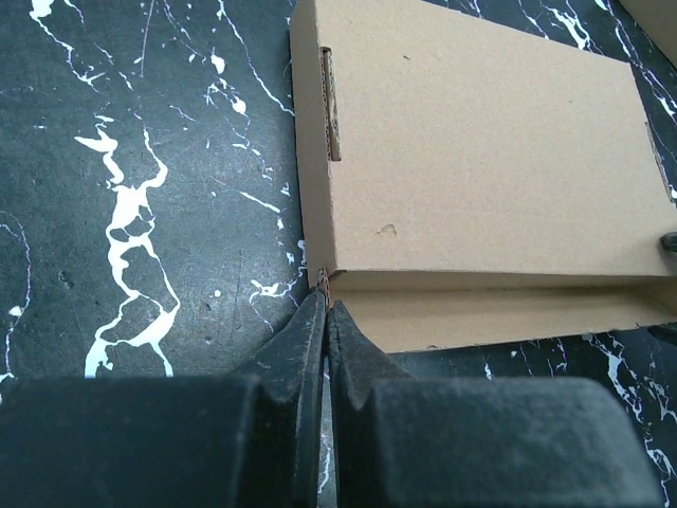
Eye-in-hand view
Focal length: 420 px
How far must I translate sideways so my jaws align with the cardboard at (482, 180)? Answer: 6 centimetres right
how far away is the cardboard at (482, 180) from the camera in this shot Answer: 17 centimetres
